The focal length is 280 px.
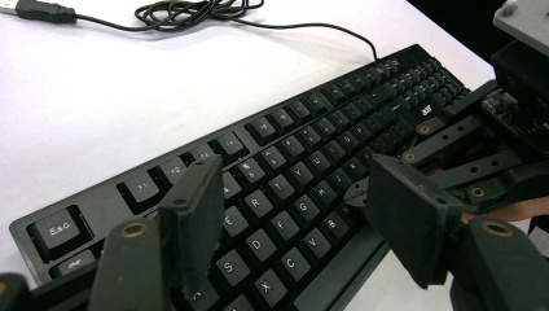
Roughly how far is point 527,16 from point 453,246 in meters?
0.135

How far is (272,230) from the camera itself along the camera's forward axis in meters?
0.158

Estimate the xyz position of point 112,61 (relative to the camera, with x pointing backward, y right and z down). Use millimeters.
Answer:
(-210, -122, -71)

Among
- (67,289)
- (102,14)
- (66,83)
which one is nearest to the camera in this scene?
(67,289)

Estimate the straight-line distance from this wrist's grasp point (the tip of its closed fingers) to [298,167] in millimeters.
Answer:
71

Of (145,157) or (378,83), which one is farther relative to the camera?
(378,83)

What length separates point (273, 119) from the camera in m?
0.201

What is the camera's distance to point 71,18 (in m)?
0.213

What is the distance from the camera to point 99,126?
17.8 centimetres

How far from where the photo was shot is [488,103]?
0.167 metres

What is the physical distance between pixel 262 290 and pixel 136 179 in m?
0.085

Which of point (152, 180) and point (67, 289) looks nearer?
point (67, 289)

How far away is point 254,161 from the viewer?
17.5 centimetres

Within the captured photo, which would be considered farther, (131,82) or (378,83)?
(378,83)

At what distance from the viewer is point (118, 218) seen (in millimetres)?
135

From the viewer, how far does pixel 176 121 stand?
0.656ft

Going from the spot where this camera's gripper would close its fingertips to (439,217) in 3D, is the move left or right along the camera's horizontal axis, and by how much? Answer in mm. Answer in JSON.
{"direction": "right", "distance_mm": 30}

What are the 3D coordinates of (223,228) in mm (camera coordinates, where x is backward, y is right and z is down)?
(-148, -27, 38)

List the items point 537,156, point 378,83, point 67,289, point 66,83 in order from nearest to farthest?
1. point 67,289
2. point 537,156
3. point 66,83
4. point 378,83

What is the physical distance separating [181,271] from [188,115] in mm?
150

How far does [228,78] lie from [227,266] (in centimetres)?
16.0

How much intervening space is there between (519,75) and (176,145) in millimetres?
203

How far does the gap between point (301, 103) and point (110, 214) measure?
148 millimetres

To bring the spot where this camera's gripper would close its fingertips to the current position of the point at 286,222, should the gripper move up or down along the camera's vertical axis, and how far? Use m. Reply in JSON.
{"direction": "down", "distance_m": 0.031}

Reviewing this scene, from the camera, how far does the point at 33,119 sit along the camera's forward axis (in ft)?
0.544

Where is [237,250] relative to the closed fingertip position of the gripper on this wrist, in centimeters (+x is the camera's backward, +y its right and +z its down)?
(-3.2, -2.9, 4.2)

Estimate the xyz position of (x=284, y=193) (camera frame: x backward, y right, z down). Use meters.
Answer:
(-0.170, 0.006, 0.023)
